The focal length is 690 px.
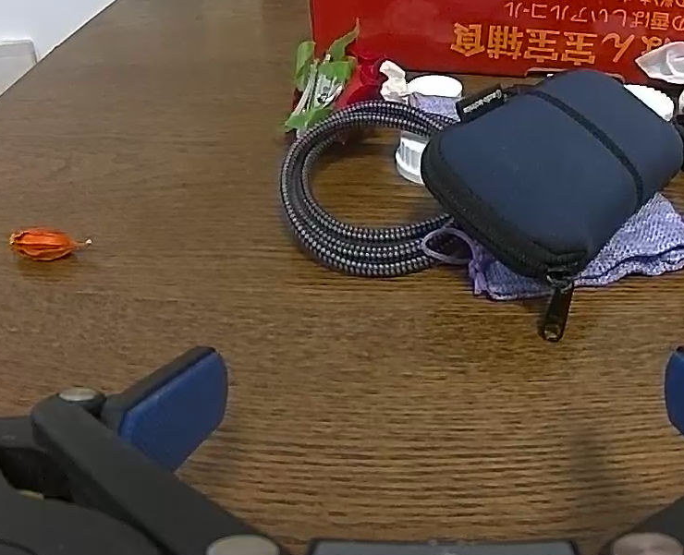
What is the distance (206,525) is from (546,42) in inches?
14.69

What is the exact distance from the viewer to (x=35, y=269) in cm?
29.1

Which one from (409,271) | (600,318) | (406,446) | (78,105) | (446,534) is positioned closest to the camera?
(446,534)

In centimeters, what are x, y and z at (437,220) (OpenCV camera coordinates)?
(3.8, -2.3, 27.4)

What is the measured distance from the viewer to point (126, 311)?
267 millimetres

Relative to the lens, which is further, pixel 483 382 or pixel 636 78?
pixel 636 78

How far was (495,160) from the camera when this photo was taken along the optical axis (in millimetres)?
238

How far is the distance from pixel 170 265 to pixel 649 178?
8.07 inches

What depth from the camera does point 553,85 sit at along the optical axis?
0.28 meters

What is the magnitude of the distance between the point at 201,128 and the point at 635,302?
249 mm

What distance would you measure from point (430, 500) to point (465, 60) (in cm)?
28.7

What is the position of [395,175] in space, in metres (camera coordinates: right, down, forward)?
(0.025, -0.048, 0.325)

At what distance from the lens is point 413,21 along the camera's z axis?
390mm

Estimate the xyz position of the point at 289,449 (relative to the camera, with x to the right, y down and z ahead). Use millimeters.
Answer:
(-17, 54, 214)

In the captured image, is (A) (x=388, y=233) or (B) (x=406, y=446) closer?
(B) (x=406, y=446)

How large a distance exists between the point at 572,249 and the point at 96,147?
270mm

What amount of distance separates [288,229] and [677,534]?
25.0cm

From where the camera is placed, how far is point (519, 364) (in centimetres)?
23.2

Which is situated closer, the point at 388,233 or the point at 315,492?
the point at 315,492

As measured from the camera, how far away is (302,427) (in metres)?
0.22

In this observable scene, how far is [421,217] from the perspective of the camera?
0.30 meters

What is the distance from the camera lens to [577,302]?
0.825 feet

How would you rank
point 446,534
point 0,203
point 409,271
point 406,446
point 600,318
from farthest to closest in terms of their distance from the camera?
point 0,203, point 409,271, point 600,318, point 406,446, point 446,534
